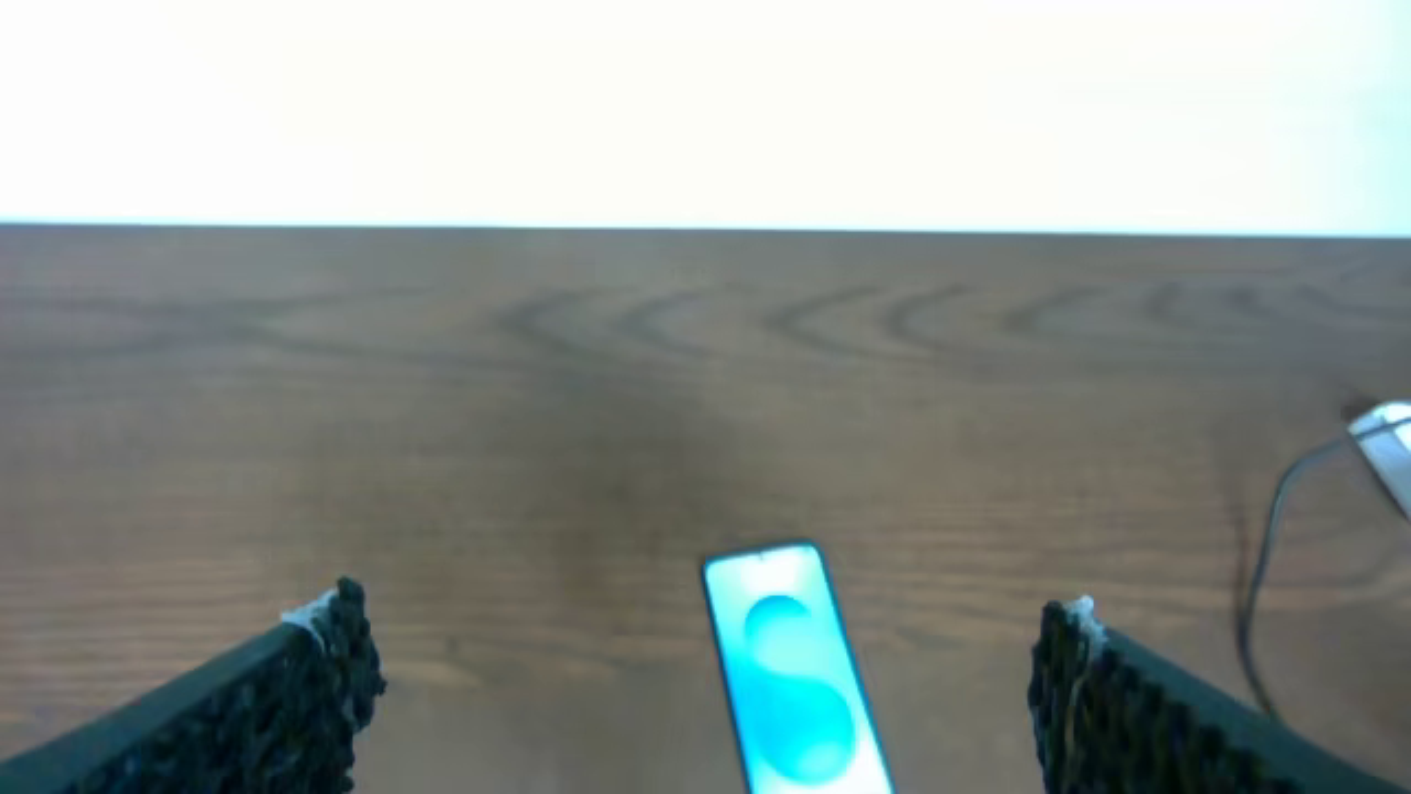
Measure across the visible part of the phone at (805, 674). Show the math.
True span ≈ 7.2 cm
Opposite edges: (728, 695), (851, 662)
Apparent span = √((851 - 728)² + (695 - 662)²) = 127 px
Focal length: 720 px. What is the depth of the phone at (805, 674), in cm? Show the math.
Distance = focal length × true span / apparent span = 720 × 7.2 / 127 = 40.8 cm
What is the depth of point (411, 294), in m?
0.53
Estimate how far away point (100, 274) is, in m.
0.50
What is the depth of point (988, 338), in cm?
56.5
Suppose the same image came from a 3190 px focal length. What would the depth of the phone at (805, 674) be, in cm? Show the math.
Distance = focal length × true span / apparent span = 3190 × 7.2 / 127 = 180.9 cm
